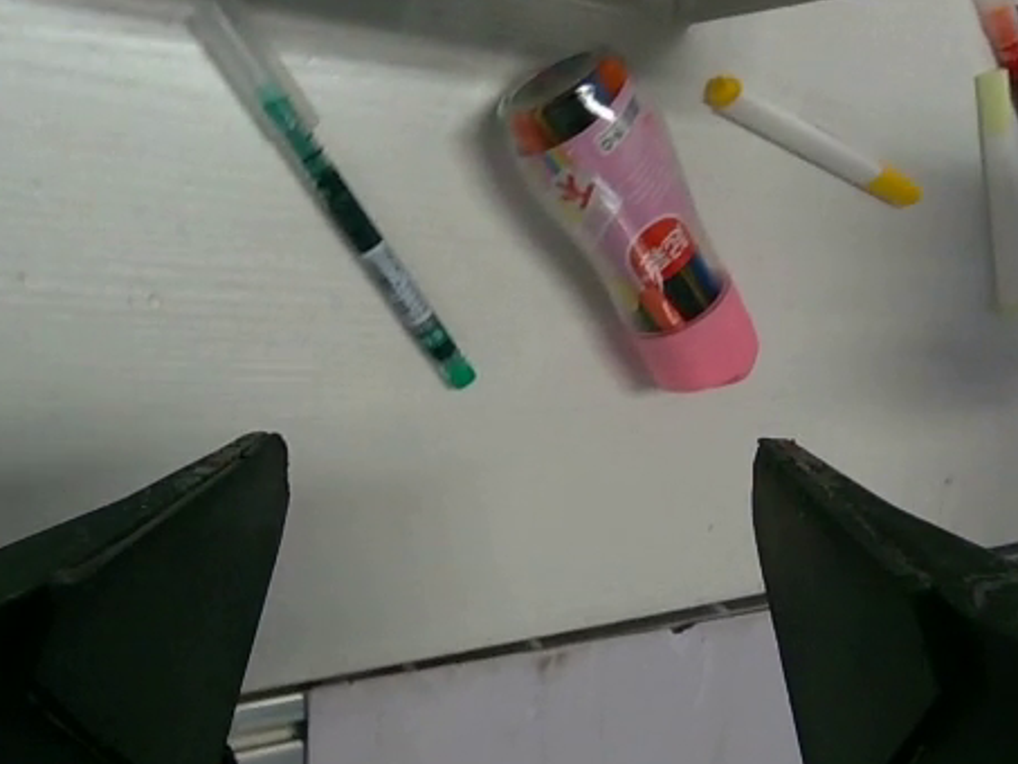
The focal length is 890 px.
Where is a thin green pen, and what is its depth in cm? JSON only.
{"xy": [237, 50], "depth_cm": 25.3}
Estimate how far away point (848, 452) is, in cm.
41.6
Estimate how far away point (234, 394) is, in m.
0.274
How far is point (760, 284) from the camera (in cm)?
36.9
